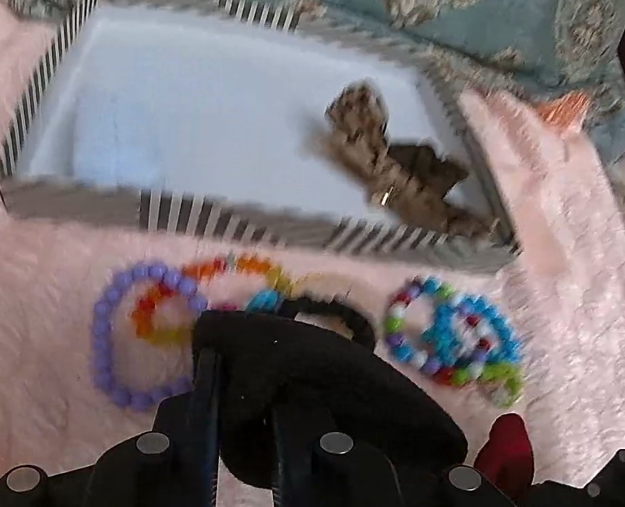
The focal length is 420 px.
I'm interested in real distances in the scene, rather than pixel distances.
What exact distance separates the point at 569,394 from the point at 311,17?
414 millimetres

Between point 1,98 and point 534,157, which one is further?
point 534,157

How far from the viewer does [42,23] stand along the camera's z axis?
281mm

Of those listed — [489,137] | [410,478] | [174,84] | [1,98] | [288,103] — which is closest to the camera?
[410,478]

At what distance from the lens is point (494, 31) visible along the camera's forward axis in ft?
1.469

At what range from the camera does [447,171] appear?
0.303 m

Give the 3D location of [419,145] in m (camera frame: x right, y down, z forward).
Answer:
(0.085, -0.084, 0.316)

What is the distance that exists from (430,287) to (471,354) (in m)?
0.053

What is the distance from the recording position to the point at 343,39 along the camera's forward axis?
0.360m

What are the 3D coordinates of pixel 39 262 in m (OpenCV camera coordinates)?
(-0.135, 0.004, 0.178)

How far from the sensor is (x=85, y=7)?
257 millimetres

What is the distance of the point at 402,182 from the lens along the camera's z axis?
286 mm

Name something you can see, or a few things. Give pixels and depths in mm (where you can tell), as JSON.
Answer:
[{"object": "black scrunchie", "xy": [334, 364]}, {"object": "striped box", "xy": [245, 221], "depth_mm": 215}, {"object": "rainbow bead bracelet", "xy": [191, 296]}]

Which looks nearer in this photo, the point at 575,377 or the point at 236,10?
the point at 575,377

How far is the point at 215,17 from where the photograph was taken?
32.3cm

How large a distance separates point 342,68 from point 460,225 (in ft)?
0.645

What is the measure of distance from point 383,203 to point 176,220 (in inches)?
5.67

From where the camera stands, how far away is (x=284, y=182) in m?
0.268
